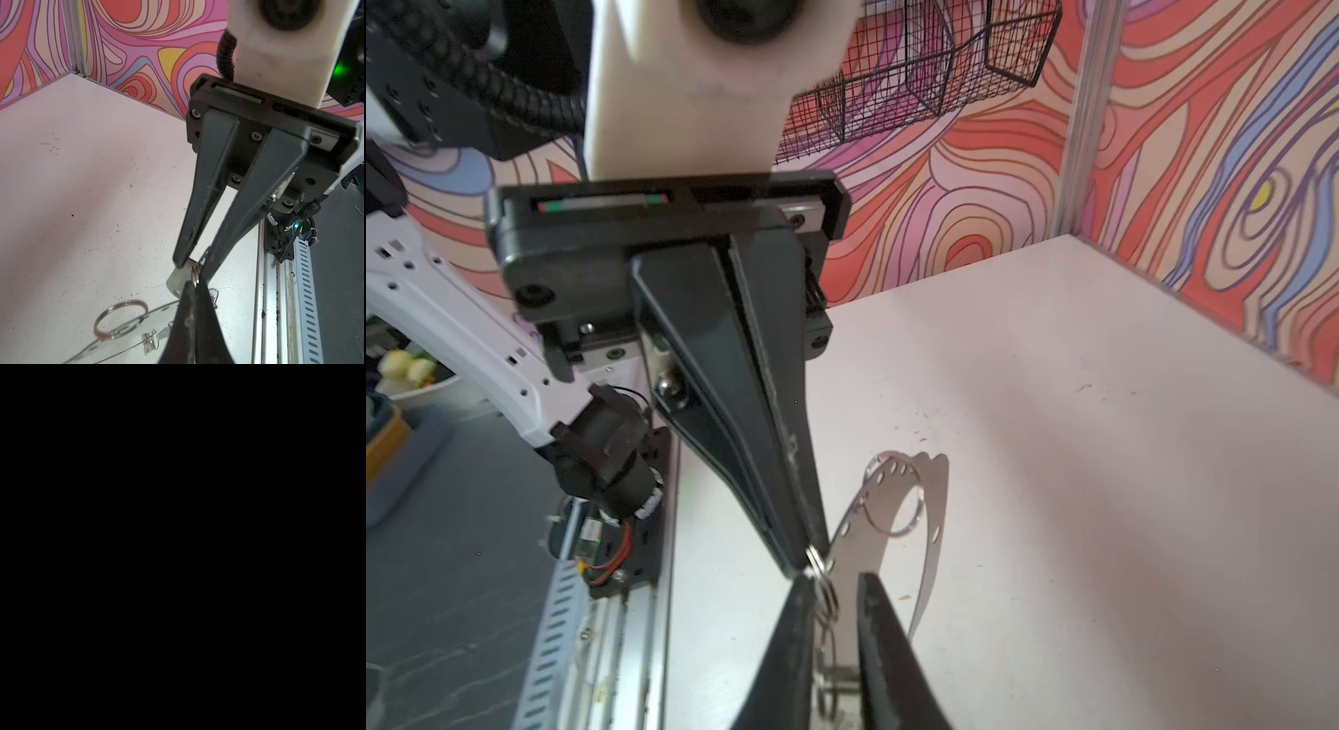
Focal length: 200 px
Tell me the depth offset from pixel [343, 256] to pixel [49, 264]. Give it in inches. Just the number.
-5.3
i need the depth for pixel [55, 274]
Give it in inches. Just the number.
13.8
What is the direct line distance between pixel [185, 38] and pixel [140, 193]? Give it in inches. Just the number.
17.8
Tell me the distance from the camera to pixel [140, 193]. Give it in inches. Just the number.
19.0
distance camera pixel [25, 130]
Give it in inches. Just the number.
20.6
